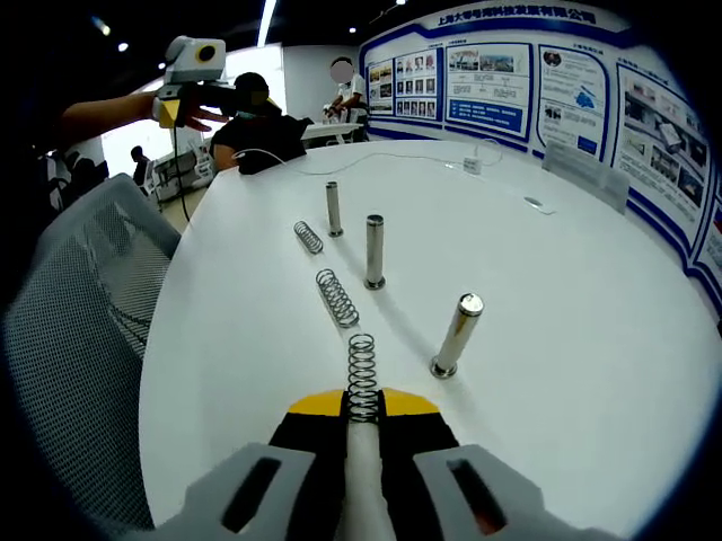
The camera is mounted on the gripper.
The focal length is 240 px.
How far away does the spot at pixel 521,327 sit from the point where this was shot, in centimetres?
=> The depth is 15.0 centimetres.
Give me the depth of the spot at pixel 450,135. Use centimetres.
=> Approximately 238.8 centimetres.
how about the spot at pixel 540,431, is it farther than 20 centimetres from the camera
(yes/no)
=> No.
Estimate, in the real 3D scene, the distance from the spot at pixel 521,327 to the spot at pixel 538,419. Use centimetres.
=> About 7.4 centimetres.
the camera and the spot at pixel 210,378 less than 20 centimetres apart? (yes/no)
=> Yes.
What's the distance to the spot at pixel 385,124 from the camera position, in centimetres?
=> Roughly 350.6 centimetres from the viewpoint.
